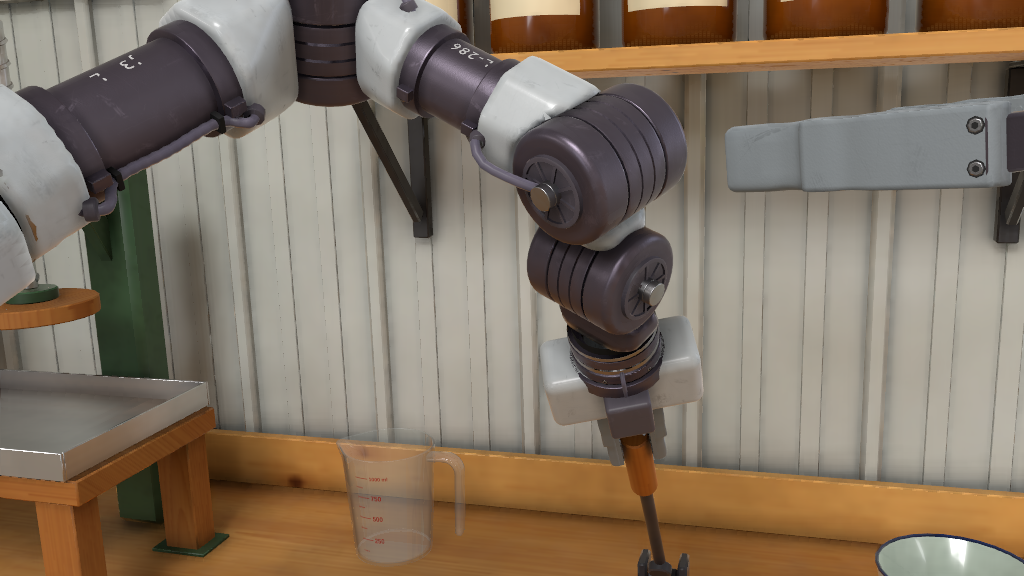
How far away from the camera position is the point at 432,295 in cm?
128.2

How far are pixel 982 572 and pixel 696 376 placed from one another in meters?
0.597

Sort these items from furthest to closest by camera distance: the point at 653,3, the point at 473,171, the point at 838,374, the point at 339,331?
1. the point at 339,331
2. the point at 473,171
3. the point at 838,374
4. the point at 653,3

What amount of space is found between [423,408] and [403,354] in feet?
0.283

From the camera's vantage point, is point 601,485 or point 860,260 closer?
point 860,260

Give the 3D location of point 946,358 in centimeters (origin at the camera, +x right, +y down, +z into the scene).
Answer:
(54.0, 8.8, 110.6)

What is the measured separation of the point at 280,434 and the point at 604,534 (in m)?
0.529

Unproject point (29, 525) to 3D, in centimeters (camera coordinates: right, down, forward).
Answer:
(-69.2, 34.0, 127.6)

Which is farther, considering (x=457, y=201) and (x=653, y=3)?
(x=457, y=201)

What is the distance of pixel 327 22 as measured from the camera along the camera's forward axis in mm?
558

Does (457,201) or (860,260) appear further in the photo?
(457,201)

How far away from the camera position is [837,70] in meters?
1.079

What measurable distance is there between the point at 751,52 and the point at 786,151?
60.7 centimetres

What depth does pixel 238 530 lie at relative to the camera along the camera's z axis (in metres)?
1.240

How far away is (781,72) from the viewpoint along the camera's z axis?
3.599 ft

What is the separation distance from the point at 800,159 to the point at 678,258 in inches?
35.23

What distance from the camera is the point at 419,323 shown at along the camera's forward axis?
1297 millimetres

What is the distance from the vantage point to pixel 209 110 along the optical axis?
0.522 meters

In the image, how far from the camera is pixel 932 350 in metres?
1.109

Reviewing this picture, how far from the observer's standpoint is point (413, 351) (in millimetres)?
1311

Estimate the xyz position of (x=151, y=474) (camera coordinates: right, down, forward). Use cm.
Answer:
(-50.3, 26.0, 124.1)

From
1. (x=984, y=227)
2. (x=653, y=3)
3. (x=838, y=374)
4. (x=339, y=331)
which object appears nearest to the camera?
(x=653, y=3)

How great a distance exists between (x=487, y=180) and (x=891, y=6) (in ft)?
1.784
